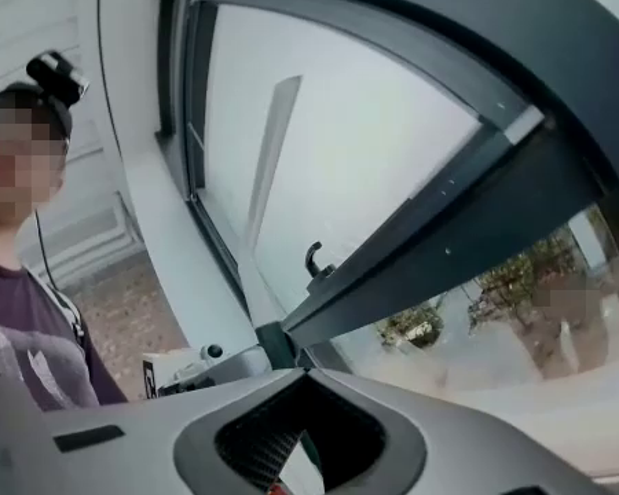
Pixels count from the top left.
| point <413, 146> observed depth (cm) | 24.5 |
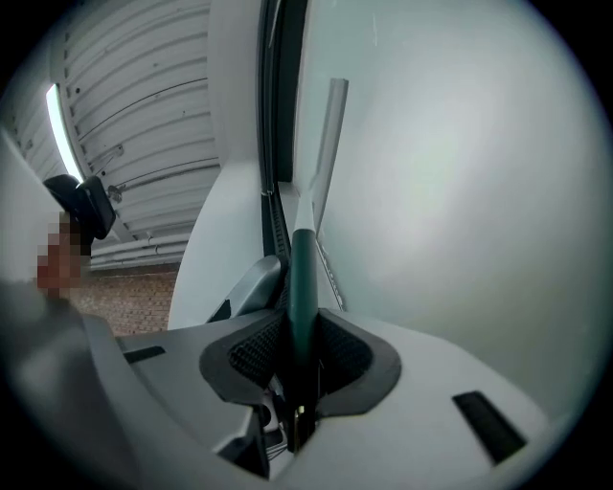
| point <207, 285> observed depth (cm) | 30.3 |
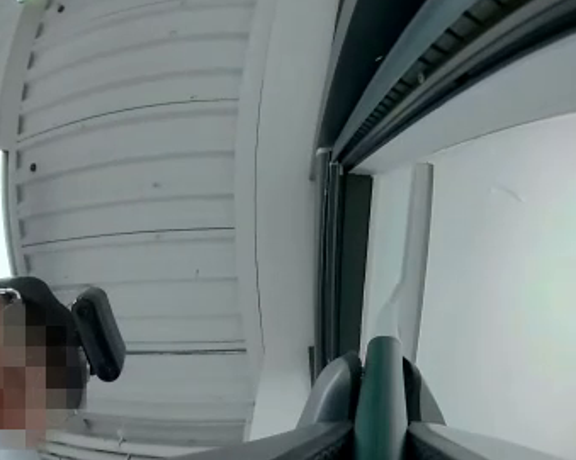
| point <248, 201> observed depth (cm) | 137.3 |
